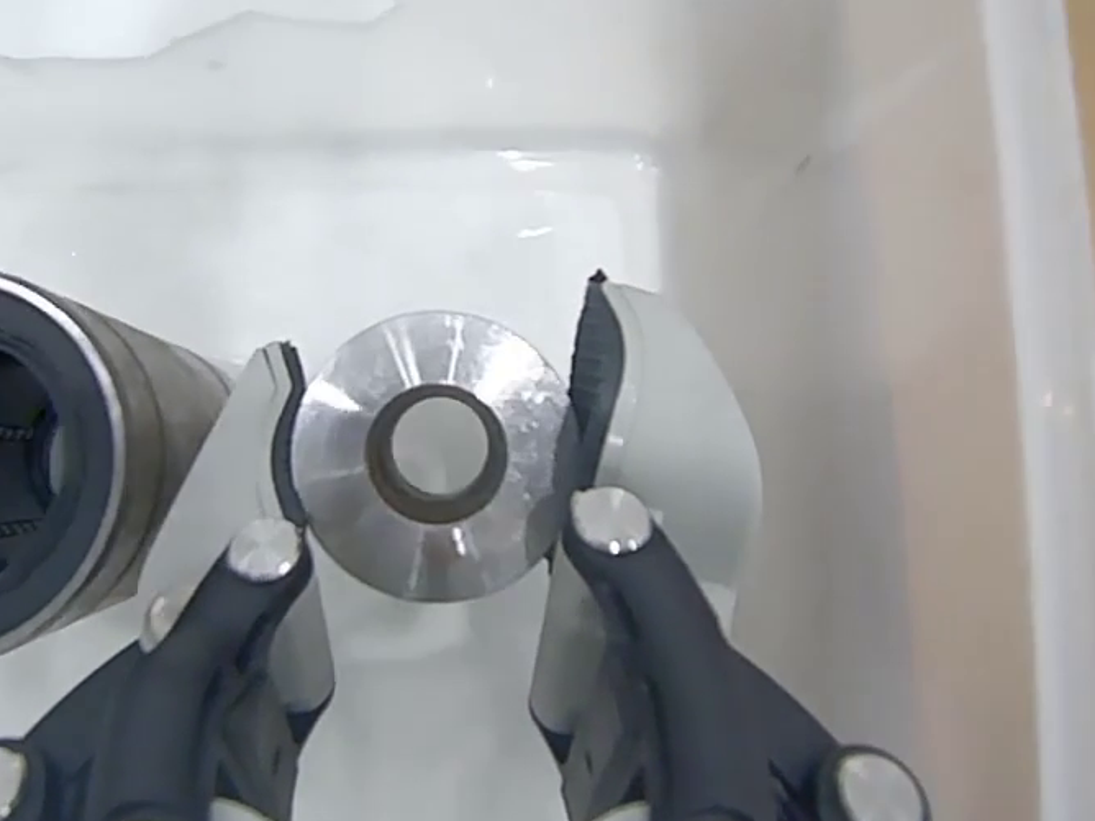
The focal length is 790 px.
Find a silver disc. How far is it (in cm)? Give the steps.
Location: (430, 454)
Opposite edges: (431, 312), (431, 600)
Span in pixels = 600 − 312 = 288 px
Physical span ≈ 4.1 cm
Distance from the camera = focal length × physical span / span in pixels = 790 × 4.1 / 288 = 11.2 cm
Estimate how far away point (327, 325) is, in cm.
17.3
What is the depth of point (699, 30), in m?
0.136
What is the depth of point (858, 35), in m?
0.103
